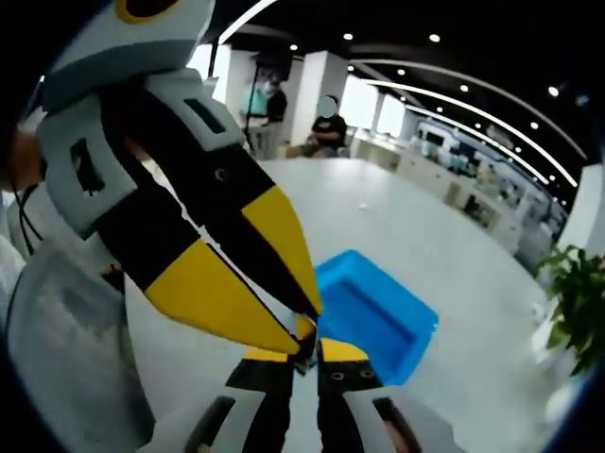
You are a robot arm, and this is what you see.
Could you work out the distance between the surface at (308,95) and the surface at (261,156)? 181 cm.
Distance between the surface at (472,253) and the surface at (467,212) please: 378 cm.
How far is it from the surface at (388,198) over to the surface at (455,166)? 432 cm.
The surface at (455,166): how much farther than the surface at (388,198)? 266 cm.
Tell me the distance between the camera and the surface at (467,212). 302 cm.
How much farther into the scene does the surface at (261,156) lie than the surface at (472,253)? 162 cm.
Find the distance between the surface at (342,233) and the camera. 43 cm.
